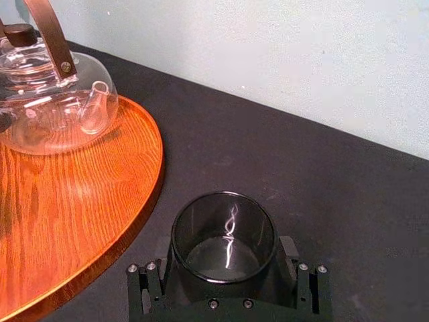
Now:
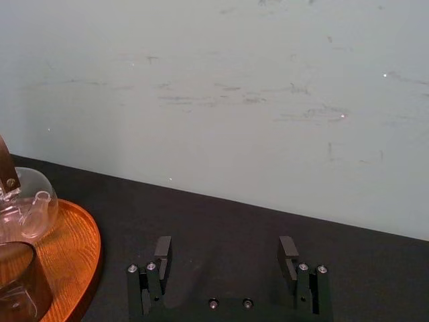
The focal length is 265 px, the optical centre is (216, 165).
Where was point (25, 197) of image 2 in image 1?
[85, 88]
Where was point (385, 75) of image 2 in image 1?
out of view
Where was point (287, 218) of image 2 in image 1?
[389, 155]
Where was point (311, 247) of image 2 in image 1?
[422, 198]
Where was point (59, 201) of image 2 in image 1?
[120, 98]
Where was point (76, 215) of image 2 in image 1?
[136, 115]
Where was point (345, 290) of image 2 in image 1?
out of view
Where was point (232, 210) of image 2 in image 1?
[316, 134]
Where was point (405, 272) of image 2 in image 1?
out of view
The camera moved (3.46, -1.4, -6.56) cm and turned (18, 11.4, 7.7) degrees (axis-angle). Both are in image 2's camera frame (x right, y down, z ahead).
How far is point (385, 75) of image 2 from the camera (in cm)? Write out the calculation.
Same point in image 1: out of view, so can't triangulate
Depth by eye ≈ 29.9 cm
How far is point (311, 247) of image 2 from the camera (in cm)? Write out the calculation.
Same point in image 1: (422, 198)
Lens distortion: small
Without the rotation = (422, 198) rotated by (-18, -11.4, -7.7) degrees = (366, 255)
Parallax in x = 366 - 311 = 55 px
Pixels from centre = 366 - 216 = 150 px
Depth = (focal length * move right - pixels from centre * move ahead) / parallax = (265 * 3.46 - 150 * (-6.56)) / 55 = (916.9 - (-984)) / 55 = 1900.9 / 55 = 34.6 cm
